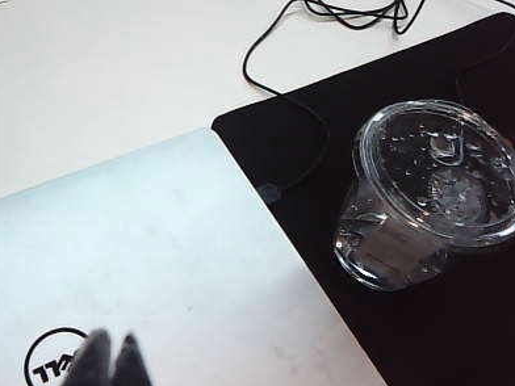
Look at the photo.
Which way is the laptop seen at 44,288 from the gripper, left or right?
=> left
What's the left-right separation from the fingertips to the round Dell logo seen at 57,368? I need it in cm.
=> 5.6 to the left
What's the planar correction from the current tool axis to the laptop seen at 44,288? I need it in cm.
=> 7.0 to the left and 18.3 down
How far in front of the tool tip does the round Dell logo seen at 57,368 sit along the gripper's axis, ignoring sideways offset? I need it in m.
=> 0.156
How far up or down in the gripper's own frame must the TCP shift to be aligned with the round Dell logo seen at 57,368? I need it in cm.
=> 20.1 down
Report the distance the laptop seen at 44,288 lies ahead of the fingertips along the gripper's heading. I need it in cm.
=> 19.8
